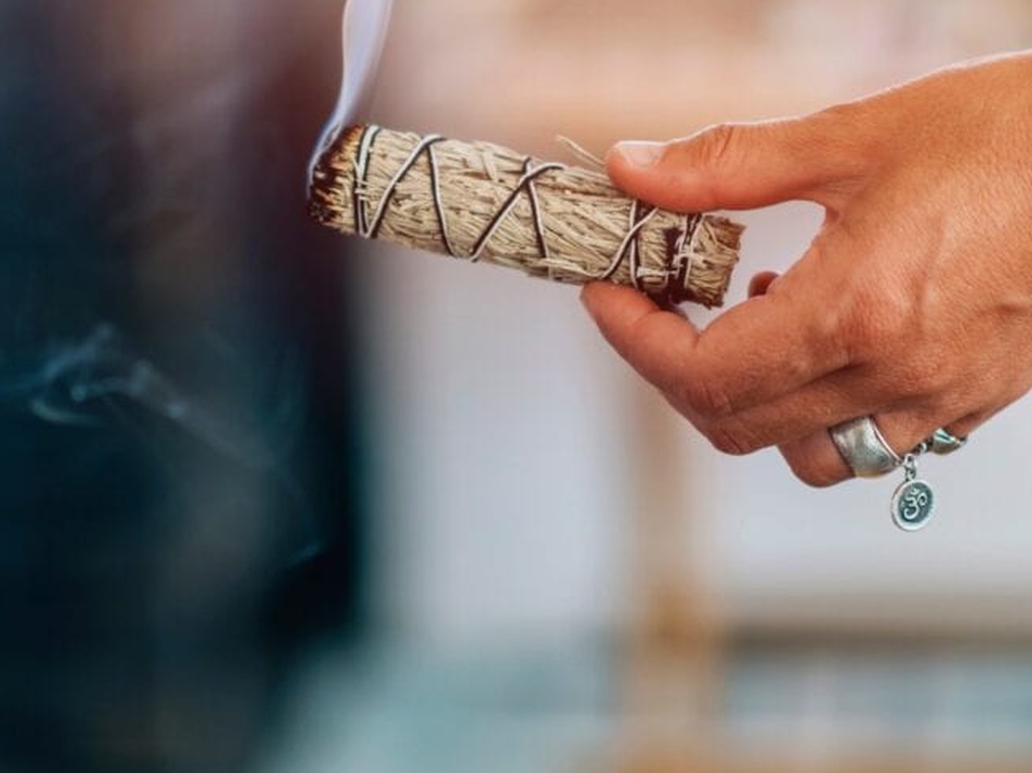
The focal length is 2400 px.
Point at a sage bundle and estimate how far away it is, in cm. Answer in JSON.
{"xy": [517, 214], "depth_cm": 56.9}
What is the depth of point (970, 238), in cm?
54.3
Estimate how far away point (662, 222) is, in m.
0.578
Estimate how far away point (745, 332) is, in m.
0.559
